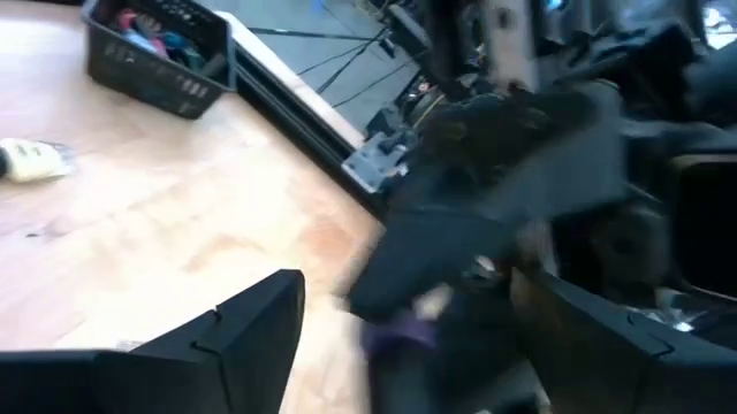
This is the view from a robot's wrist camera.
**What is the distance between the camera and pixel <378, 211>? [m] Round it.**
~0.45 meters

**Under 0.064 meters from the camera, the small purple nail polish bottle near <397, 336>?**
no

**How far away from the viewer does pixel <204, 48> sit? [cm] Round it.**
~41 centimeters

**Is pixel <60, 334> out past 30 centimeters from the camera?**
no

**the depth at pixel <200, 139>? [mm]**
~338 millimeters

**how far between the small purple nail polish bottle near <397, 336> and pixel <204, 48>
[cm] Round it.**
~43 centimeters

